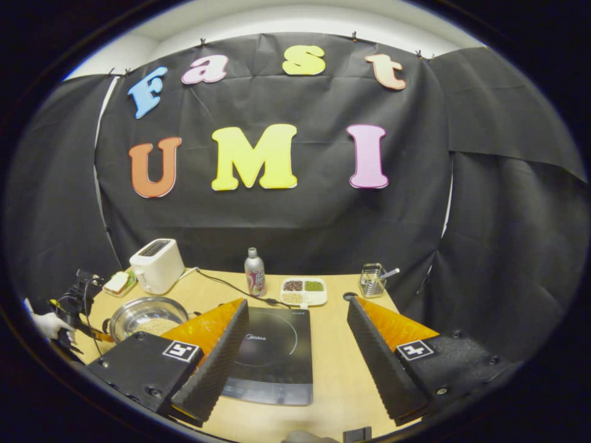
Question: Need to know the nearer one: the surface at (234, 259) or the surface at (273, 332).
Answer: the surface at (273, 332)

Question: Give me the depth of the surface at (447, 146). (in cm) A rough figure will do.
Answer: 68cm

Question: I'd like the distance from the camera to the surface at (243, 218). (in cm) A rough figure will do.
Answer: 82cm

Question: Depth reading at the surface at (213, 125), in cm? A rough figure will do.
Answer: 73cm

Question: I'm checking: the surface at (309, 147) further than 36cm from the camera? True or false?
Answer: true

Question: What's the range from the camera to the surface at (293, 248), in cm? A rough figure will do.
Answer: 86cm

